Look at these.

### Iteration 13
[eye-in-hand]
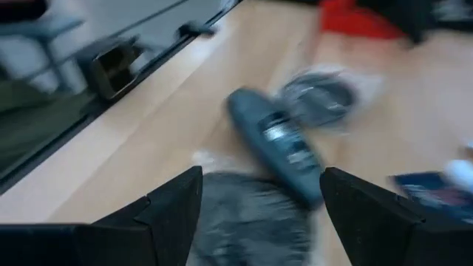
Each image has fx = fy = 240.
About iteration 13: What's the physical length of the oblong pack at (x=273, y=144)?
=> 11.0 centimeters

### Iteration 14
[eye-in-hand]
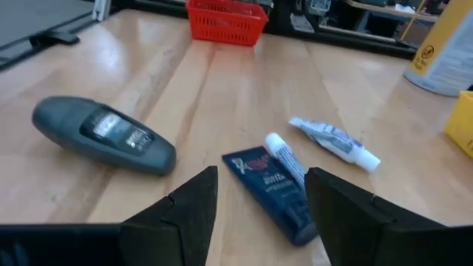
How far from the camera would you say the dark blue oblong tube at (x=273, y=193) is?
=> 17.7 centimeters
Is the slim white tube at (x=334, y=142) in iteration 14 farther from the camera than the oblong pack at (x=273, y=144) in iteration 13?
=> yes
